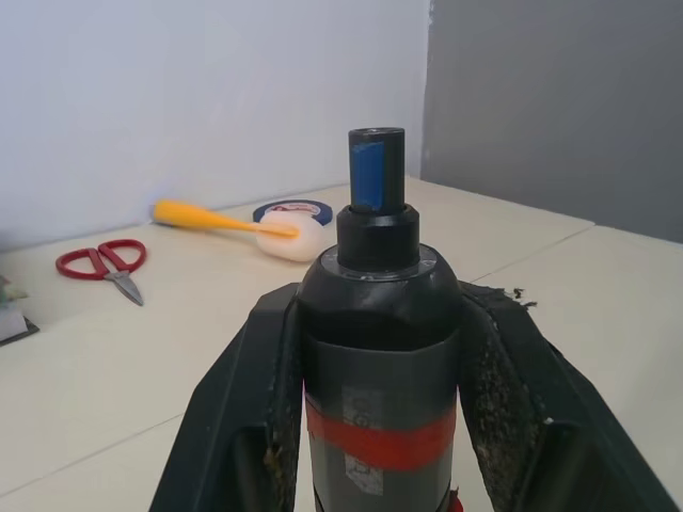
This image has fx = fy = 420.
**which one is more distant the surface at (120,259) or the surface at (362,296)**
the surface at (120,259)

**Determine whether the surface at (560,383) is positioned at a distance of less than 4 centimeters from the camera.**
no

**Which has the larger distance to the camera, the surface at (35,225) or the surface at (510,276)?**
the surface at (35,225)

